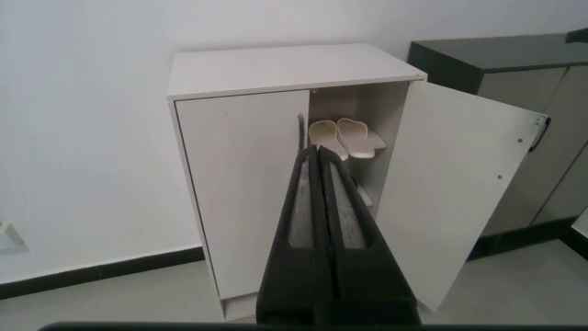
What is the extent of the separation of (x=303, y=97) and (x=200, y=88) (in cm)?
17.4

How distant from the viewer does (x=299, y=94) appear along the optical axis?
52.8 cm

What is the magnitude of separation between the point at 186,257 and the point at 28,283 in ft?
1.521

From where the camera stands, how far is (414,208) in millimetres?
716

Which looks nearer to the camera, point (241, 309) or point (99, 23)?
point (99, 23)

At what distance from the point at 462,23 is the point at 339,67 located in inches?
18.97

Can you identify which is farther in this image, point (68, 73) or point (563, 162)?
point (563, 162)

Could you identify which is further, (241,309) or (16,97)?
(241,309)

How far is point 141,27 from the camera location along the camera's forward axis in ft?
2.057

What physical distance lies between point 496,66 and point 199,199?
2.202 ft

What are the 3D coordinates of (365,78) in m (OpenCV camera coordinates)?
(0.131, -0.163, 0.540)

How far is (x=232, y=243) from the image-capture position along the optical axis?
691mm

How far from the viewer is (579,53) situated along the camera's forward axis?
73.8 centimetres

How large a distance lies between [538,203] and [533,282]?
29.3 centimetres

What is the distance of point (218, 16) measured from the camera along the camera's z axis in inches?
25.71

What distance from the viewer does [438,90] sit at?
0.566m

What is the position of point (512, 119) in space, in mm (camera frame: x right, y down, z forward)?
(373, -84, 504)

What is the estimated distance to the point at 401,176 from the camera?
707mm

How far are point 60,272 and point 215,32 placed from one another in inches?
34.46

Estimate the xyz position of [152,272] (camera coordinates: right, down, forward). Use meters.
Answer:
(-0.478, 0.352, 1.018)

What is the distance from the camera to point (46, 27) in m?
0.586
